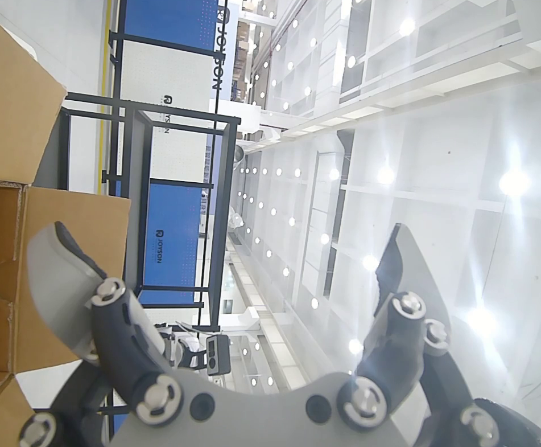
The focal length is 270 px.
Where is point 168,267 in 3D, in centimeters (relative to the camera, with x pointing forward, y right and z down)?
(314.2, -119.2, 51.0)

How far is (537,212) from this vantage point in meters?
3.160

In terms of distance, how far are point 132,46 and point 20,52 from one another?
123.10 inches

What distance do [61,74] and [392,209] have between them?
4498 millimetres

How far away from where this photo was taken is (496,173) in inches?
138.68

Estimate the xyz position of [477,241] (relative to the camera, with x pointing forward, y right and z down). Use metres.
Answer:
(3.648, 2.775, 0.237)

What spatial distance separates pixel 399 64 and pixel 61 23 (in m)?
4.226

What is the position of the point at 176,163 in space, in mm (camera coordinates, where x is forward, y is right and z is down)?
(2906, -1020, -654)

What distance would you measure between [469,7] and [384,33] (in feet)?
3.727

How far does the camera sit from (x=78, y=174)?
2305 mm

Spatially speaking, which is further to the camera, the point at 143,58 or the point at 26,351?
the point at 143,58

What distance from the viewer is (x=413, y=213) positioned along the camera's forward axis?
4293mm

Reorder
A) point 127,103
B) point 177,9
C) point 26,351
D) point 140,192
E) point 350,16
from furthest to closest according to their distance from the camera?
point 350,16 → point 177,9 → point 140,192 → point 127,103 → point 26,351

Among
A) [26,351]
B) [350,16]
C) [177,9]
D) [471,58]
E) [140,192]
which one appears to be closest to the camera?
[26,351]

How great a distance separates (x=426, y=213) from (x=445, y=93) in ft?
6.045

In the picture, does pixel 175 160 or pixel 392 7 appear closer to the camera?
pixel 175 160

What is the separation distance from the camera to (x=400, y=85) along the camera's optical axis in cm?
396.8

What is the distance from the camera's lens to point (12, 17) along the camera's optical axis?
3.788ft

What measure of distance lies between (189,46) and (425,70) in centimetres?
325.4

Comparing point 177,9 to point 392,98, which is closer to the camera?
point 177,9

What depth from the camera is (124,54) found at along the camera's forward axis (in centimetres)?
258.6

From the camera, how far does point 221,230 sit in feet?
3.378

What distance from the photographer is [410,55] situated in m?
3.846
